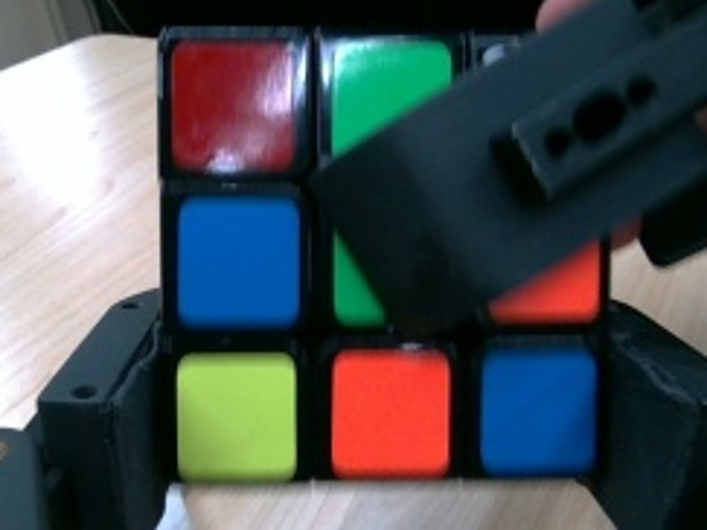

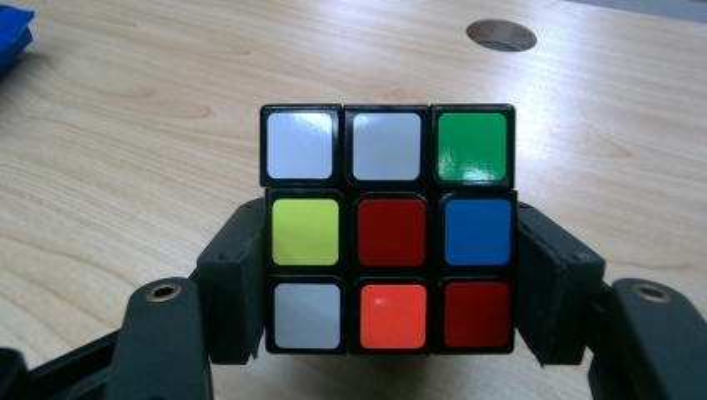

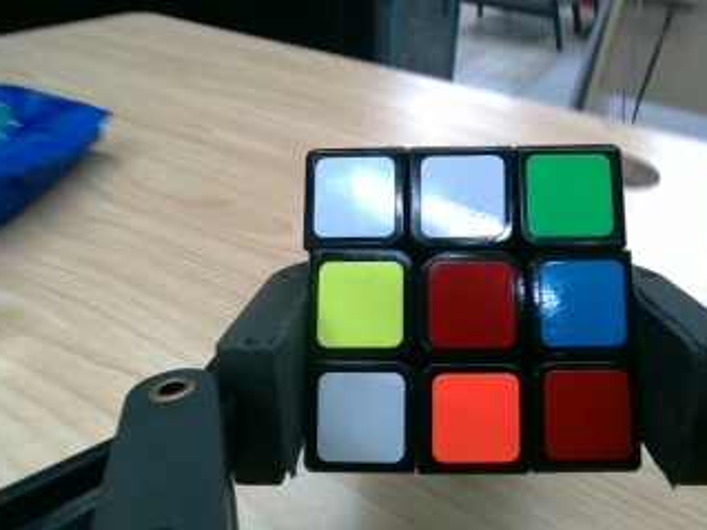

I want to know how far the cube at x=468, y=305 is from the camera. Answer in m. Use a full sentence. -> From the lens, the cube at x=468, y=305 is about 0.084 m away.
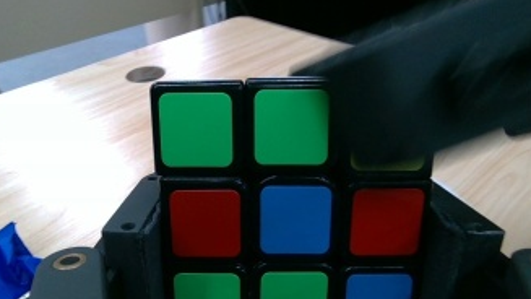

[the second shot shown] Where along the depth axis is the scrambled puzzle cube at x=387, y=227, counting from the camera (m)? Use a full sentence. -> The distance from the camera to the scrambled puzzle cube at x=387, y=227 comes out to 0.080 m.
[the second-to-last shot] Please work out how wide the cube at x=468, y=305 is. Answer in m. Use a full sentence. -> The cube at x=468, y=305 is roughly 0.015 m across.
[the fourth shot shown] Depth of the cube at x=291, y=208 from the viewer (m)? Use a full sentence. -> The distance from the camera to the cube at x=291, y=208 comes out to 0.075 m.
